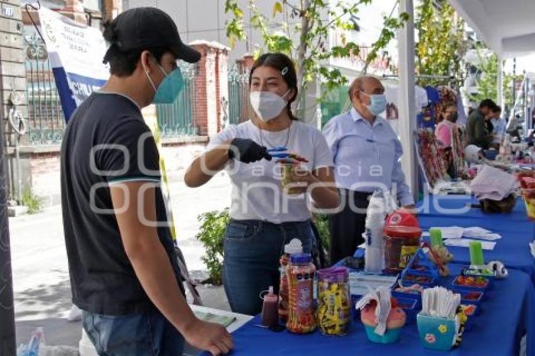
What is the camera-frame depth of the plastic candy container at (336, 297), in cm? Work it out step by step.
Edges: (335, 266), (334, 335)
Real size parallel to the image plane ≈ 20.0 cm
Apparent size = √((335 − 334)² + (335 − 266)²) = 69 px
Focal length ≈ 550 px
Depth = focal length × real size / apparent size = 550 × 20.0 / 69 = 159.4 cm
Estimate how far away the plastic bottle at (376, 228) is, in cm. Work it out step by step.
Edges: (377, 192), (374, 273)
Real size parallel to the image plane ≈ 32.1 cm
Apparent size = √((377 − 374)² + (273 − 192)²) = 81 px
Depth = focal length × real size / apparent size = 550 × 32.1 / 81 = 218.0 cm
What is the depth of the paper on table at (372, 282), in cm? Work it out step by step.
Edges: (348, 278), (396, 278)
Real size parallel to the image plane ≈ 17.4 cm
Apparent size = 396 − 348 = 48 px
Depth = focal length × real size / apparent size = 550 × 17.4 / 48 = 199.4 cm
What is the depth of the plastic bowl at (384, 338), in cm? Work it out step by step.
Edges: (365, 334), (400, 336)
Real size parallel to the image plane ≈ 9.6 cm
Apparent size = √((400 − 365)² + (336 − 334)²) = 35 px
Depth = focal length × real size / apparent size = 550 × 9.6 / 35 = 150.9 cm
